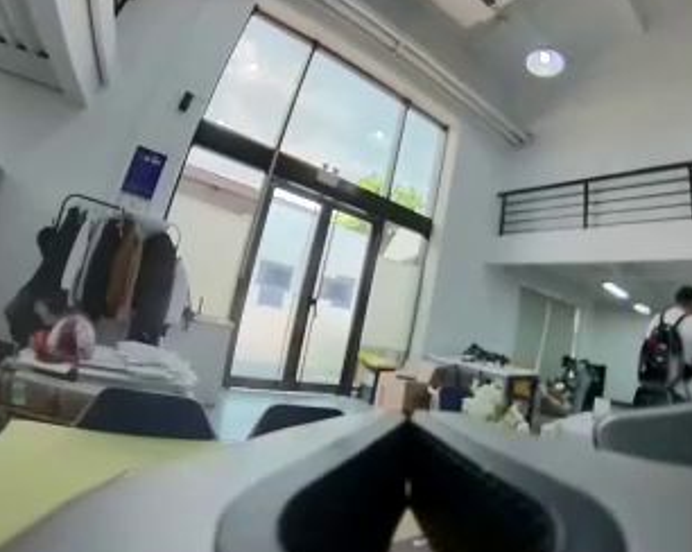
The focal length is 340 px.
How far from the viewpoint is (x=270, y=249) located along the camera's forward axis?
3.934m

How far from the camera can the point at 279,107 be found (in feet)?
12.667

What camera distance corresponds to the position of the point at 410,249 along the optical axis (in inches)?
195.53

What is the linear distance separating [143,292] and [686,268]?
19.909 feet

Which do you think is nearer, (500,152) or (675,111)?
(675,111)

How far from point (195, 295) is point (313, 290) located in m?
1.365

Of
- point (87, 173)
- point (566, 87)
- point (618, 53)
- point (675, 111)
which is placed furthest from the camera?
point (566, 87)

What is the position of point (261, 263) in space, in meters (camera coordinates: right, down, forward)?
(-0.969, -0.136, 3.883)

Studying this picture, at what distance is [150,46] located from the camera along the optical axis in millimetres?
2789

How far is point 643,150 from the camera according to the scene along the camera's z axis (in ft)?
11.299

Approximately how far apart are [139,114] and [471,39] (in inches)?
194.96

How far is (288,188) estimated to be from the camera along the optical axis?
399.4 cm

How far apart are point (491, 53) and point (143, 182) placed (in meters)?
5.498

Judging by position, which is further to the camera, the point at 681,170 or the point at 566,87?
the point at 566,87

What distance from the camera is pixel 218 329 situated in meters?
3.140

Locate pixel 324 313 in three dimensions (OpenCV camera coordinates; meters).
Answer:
(-0.272, 0.468, 4.287)

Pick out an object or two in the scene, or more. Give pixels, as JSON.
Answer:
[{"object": "yellow table", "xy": [37, 498]}]

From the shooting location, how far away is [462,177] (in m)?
5.067
